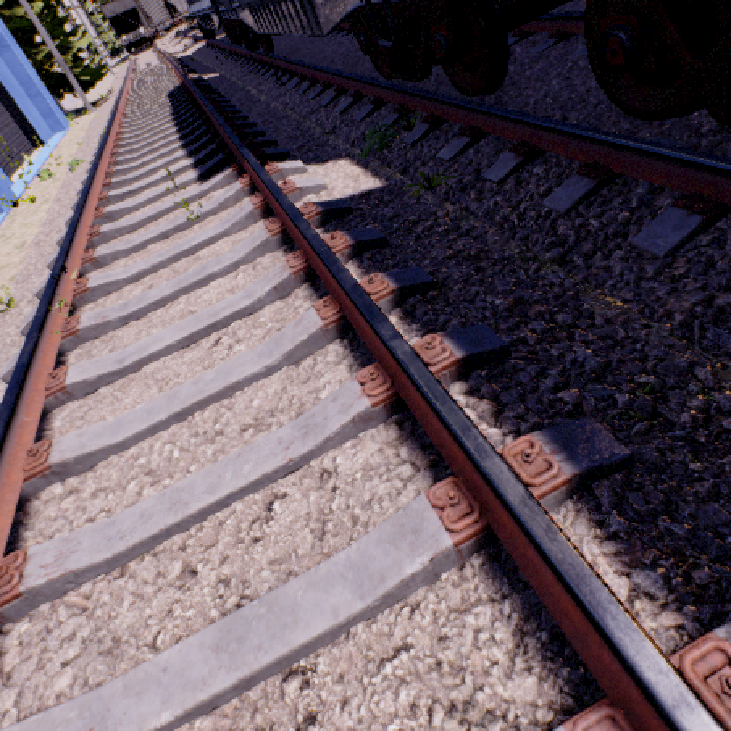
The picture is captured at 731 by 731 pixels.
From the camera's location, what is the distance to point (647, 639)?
121cm

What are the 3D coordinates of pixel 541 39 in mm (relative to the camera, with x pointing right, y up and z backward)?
(2149, 3990, -6086)

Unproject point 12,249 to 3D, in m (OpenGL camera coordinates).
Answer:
(-5.22, 1.73, -7.50)

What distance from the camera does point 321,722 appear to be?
1.61 m

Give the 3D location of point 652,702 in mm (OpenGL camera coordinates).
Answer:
(609, -711, -1148)

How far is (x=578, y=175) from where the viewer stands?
3300 mm

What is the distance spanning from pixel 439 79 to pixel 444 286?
4420mm

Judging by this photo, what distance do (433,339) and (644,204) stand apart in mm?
1617

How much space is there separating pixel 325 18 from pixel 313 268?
4.99 m

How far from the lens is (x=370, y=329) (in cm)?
261

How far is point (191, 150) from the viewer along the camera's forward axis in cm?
764

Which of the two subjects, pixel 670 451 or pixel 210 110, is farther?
pixel 210 110

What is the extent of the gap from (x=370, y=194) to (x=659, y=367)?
3041mm

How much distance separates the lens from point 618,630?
1241 mm

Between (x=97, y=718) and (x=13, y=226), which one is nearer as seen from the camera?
(x=97, y=718)

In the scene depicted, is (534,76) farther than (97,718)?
Yes

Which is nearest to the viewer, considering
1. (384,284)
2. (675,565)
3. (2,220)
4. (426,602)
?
(675,565)

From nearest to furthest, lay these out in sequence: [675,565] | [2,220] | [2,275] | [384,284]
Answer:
[675,565], [384,284], [2,275], [2,220]

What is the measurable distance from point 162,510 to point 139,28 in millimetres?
56710

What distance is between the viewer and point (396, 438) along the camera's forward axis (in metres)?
2.31

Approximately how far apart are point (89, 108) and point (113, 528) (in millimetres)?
22457

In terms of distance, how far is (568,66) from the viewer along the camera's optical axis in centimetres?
505

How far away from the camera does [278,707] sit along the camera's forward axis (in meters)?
1.68
